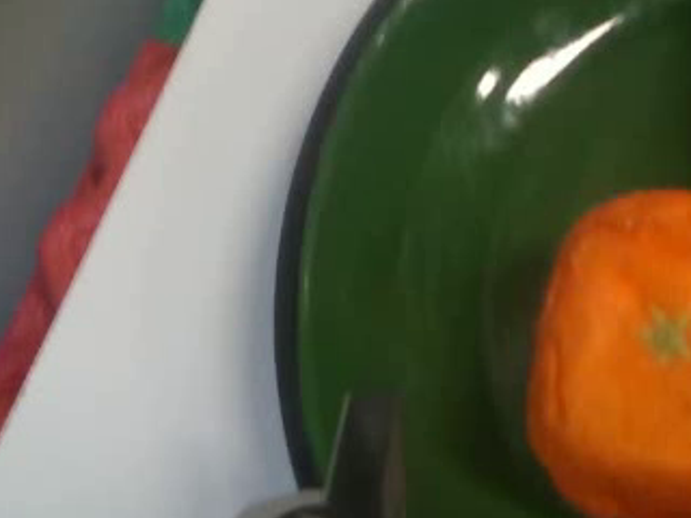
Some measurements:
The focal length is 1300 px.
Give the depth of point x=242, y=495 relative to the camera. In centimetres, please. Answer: The camera is 27.0 cm from point x=242, y=495.
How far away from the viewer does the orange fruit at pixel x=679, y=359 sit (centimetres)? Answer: Maybe 21.4 cm.
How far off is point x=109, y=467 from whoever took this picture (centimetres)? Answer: It's 27.7 cm away.
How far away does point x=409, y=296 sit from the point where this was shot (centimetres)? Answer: That's 26.7 cm.
